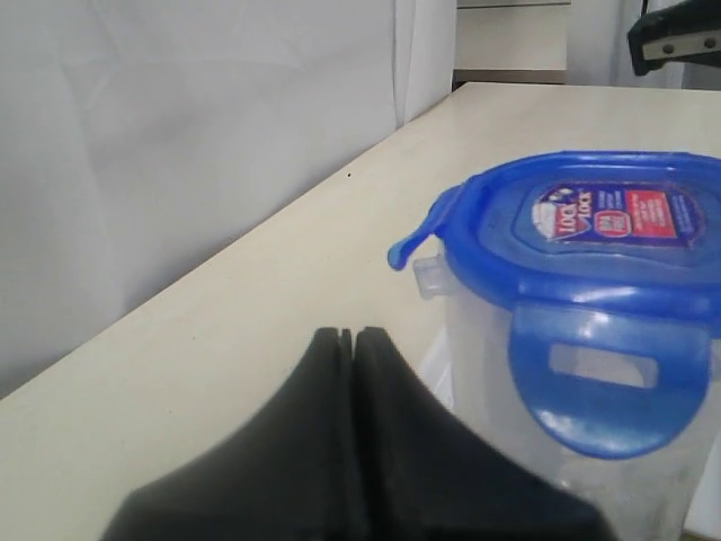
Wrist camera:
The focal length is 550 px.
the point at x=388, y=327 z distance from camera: 15.5 in
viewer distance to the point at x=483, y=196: 6.3 in
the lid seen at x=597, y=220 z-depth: 5.4 in
